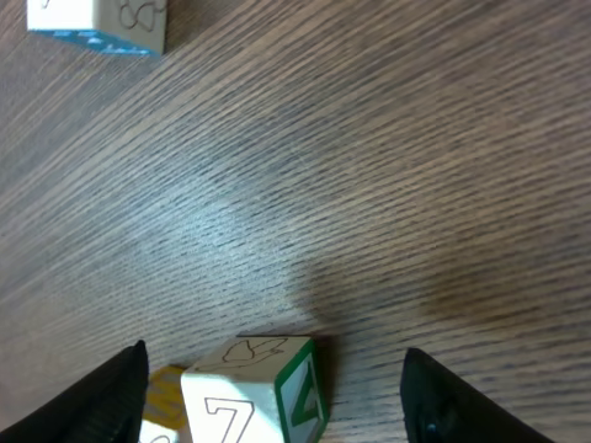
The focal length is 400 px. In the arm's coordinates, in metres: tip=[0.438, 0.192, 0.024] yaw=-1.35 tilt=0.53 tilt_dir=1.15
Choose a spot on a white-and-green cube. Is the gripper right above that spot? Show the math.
White-and-green cube: pixel (251, 387)
Spot straight below the gripper: (318, 321)
Offset right in the image ≈ -0.008 m
Offset up in the image ≈ -0.008 m
Image right, in the arm's axes = (cos(yaw), sin(yaw)) = (cos(-1.35), sin(-1.35)) = (0.219, -0.976)
Image up, in the arm's axes = (-sin(yaw), cos(yaw)) = (0.976, 0.219)
Move = offset right × image right + offset up × image up = -0.008 × (0.219, -0.976) + (-0.008) × (0.976, 0.219) = (-0.010, 0.006) m
New position = tip + move = (0.438, 0.192) + (-0.010, 0.006) = (0.428, 0.198) m
Distance to move = √((-0.010)² + 0.006²) = 0.012 m
Lined up (within 0.02 m)? 0.012 < 0.02, so yes
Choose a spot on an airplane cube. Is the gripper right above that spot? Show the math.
Airplane cube: pixel (164, 419)
Spot straight below the gripper: (318, 321)
Offset right in the image ≈ -0.041 m
Offset up in the image ≈ -0.030 m
Image right, in the arm's axes = (cos(yaw), sin(yaw)) = (cos(-1.35), sin(-1.35)) = (0.219, -0.976)
Image up, in the arm's axes = (-sin(yaw), cos(yaw)) = (0.976, 0.219)
Move = offset right × image right + offset up × image up = -0.041 × (0.219, -0.976) + (-0.030) × (0.976, 0.219) = (-0.038, 0.033) m
New position = tip + move = (0.438, 0.192) + (-0.038, 0.033) = (0.400, 0.225) m
Distance to move = √((-0.038)² + 0.033²) = 0.050 m
Lined up (within 0.02 m)? 0.050 ≥ 0.02, so no
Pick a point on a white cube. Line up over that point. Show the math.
White cube: pixel (118, 26)
Spot straight below the gripper: (318, 321)
Offset right in the image ≈ -0.056 m
Offset up in the image ≈ 0.087 m
Image right, in the arm's axes = (cos(yaw), sin(yaw)) = (cos(-1.35), sin(-1.35)) = (0.219, -0.976)
Image up, in the arm's axes = (-sin(yaw), cos(yaw)) = (0.976, 0.219)
Move = offset right × image right + offset up × image up = -0.056 × (0.219, -0.976) + 0.087 × (0.976, 0.219) = (0.073, 0.074) m
New position = tip + move = (0.438, 0.192) + (0.073, 0.074) = (0.511, 0.266) m
Distance to move = √(0.073² + 0.074²) = 0.104 m
Lined up before moving (within 0.02 m)? 0.104 ≥ 0.02, so no
